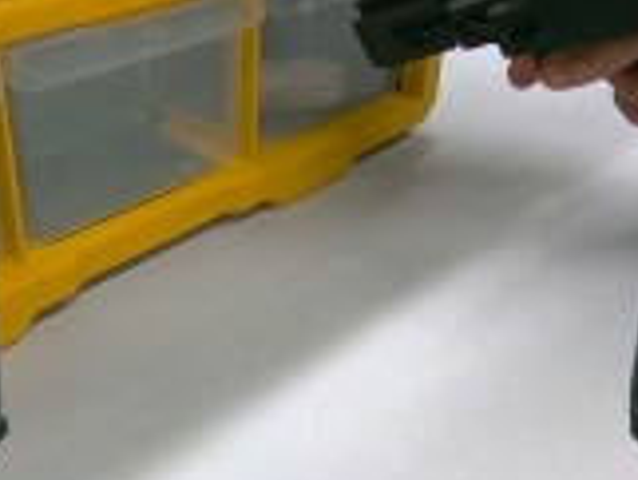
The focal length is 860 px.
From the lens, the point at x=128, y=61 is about 29.9 cm away.
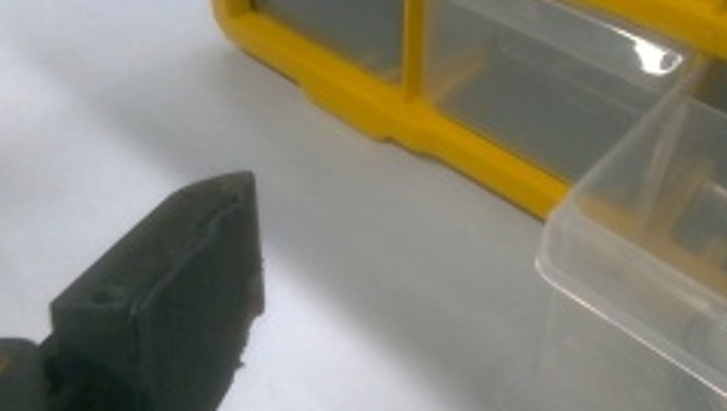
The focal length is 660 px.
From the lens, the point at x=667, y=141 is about 19.2 cm away.
